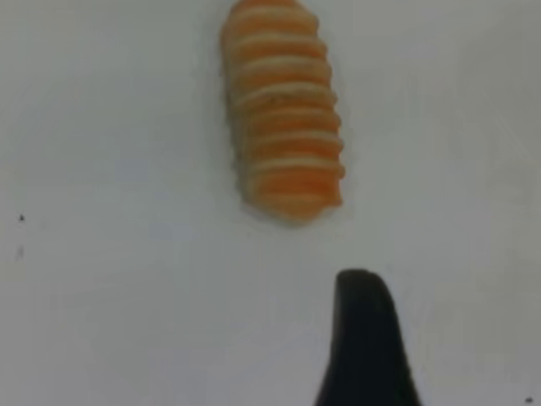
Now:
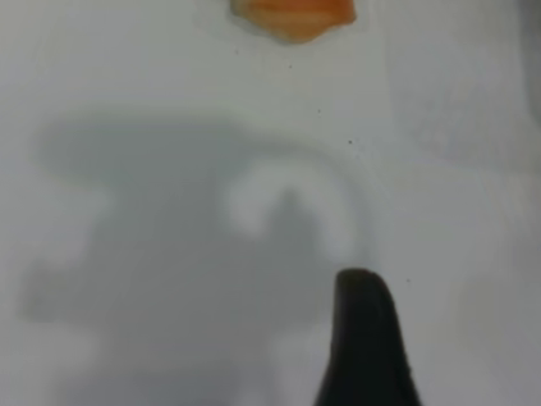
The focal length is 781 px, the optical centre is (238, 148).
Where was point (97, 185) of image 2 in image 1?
[131, 347]
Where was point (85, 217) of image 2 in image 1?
[119, 375]
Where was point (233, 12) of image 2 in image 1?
[245, 201]
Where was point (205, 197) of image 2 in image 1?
[224, 357]
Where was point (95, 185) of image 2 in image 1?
[129, 347]
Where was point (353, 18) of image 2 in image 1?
[340, 202]
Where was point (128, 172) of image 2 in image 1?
[158, 335]
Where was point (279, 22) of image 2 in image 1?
[281, 202]
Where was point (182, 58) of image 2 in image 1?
[203, 240]
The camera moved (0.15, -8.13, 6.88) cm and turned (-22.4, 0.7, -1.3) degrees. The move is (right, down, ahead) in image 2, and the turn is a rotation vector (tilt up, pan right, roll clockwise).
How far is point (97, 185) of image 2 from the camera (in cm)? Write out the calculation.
In image 1: (131, 347)
Lens distortion: small
Without the rotation = (131, 347) rotated by (22.4, -0.7, 1.3) degrees = (123, 34)
Parallax in y = 34 - 185 = -151 px
Pixels from centre = 34 - 148 = -114 px
Depth = (focal length * move down - pixels from centre * move ahead) / parallax = (781 * (-8.13) - (-114) * 6.88) / (-151) = (-6349.53 - (-784.32)) / (-151) = -5565.21 / (-151) = 36.9 cm
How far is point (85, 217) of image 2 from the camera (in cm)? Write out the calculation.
In image 1: (119, 375)
Lens distortion: small
Without the rotation = (119, 375) rotated by (22.4, -0.7, 1.3) degrees = (112, 61)
Parallax in y = 61 - 217 = -156 px
Pixels from centre = 61 - 148 = -87 px
Depth = (focal length * move down - pixels from centre * move ahead) / parallax = (781 * (-8.13) - (-87) * 6.88) / (-156) = (-6349.53 - (-598.56)) / (-156) = -5750.97 / (-156) = 36.9 cm
